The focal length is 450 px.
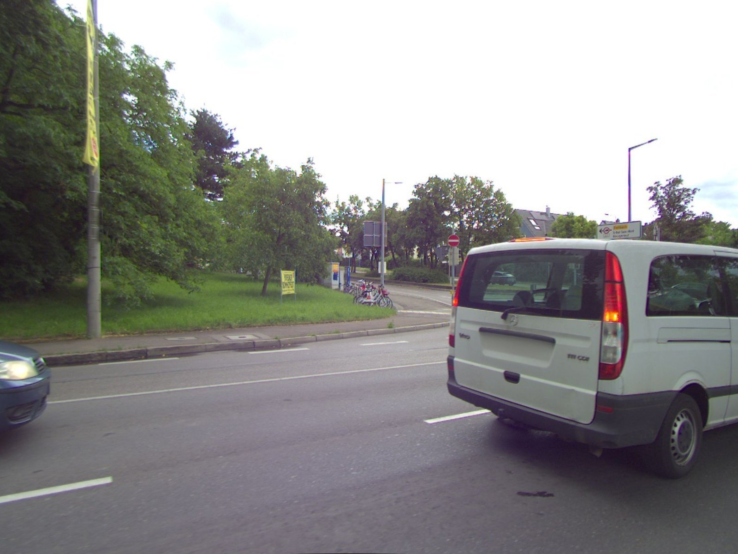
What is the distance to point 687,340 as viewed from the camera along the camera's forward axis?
375cm

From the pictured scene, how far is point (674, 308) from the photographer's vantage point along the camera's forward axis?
11.8 ft

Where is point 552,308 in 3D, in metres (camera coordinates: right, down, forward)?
(1.43, 0.24, 3.62)

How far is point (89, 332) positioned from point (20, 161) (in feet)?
30.9

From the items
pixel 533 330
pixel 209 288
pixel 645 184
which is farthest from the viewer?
pixel 645 184

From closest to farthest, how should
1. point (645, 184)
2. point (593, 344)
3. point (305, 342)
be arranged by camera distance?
point (593, 344)
point (305, 342)
point (645, 184)

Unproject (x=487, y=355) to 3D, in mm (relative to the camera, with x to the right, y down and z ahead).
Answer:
(1056, 678, 4119)

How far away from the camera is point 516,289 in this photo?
12.9 feet

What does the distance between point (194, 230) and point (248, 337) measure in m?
8.30

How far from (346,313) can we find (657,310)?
1373 centimetres

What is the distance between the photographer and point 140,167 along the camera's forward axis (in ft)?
41.6

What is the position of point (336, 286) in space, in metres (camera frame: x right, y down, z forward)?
(-2.16, 0.62, 29.79)

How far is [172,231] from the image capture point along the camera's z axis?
594 inches

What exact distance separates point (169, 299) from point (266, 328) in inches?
289

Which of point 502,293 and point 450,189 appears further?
point 450,189

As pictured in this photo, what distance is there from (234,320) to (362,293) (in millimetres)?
8600

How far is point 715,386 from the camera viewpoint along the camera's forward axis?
3950 millimetres

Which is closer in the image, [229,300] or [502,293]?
[502,293]

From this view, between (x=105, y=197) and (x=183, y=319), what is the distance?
4.40m

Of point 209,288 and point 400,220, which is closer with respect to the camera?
point 209,288

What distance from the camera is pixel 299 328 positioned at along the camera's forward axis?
1293 cm

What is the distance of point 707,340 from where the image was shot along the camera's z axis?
3.98 meters

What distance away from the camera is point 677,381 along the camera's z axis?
3.64 metres
